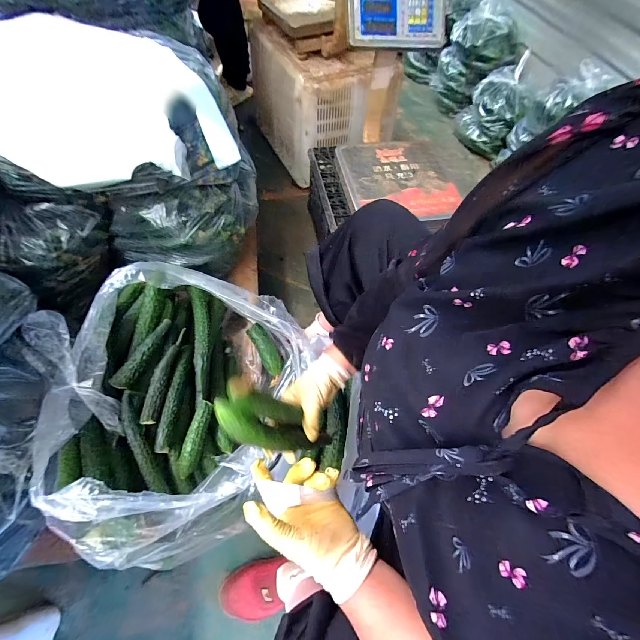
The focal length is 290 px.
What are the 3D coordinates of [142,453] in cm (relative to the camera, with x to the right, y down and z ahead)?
(-30.4, 22.9, 50.2)

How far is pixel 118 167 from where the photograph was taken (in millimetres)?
571

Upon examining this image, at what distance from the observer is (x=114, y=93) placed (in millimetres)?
586

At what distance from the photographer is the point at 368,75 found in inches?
41.60

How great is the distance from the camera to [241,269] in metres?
0.850

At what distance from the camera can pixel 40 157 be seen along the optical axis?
55.8 cm

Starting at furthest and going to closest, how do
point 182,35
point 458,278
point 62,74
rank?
point 182,35 > point 62,74 > point 458,278

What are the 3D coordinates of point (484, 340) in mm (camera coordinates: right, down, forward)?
(111, 14, 198)

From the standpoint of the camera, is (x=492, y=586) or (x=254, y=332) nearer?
(x=492, y=586)

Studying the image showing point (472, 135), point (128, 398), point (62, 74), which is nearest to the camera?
point (128, 398)

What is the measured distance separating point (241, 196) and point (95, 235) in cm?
36.5

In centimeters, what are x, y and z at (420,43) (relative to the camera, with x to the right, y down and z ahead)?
(26.3, -72.6, 76.9)

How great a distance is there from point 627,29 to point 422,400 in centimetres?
205.1

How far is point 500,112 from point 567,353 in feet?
5.497

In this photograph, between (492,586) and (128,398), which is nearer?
(492,586)

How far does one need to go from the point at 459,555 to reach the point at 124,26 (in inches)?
48.30

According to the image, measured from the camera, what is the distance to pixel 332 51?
108.0cm

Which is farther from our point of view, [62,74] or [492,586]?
[62,74]

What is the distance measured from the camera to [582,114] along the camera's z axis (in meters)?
0.172

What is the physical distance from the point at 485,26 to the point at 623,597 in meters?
2.194

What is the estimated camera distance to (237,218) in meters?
0.749

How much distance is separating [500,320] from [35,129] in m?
0.854

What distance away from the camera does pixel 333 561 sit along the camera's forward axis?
0.958 ft
